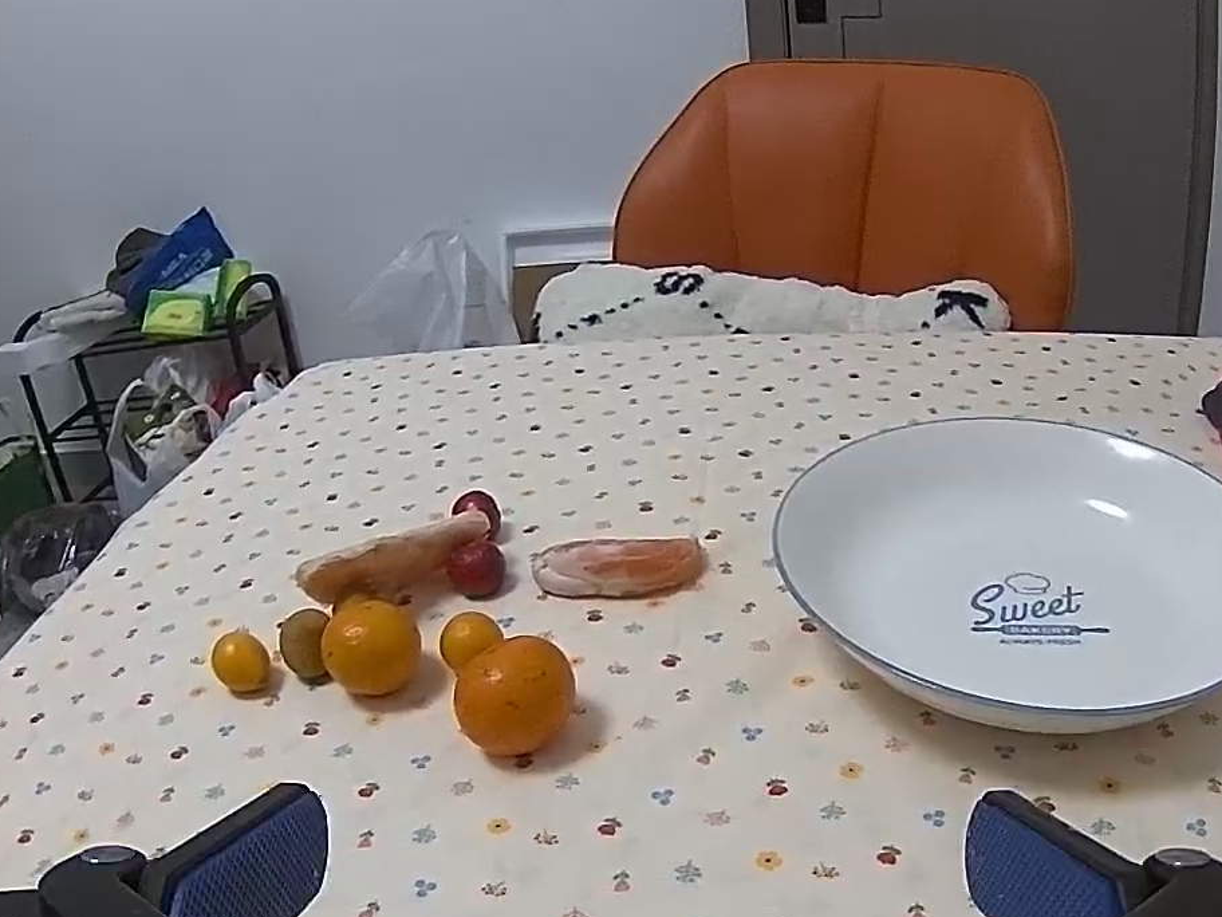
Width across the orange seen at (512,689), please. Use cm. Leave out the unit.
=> 4.3
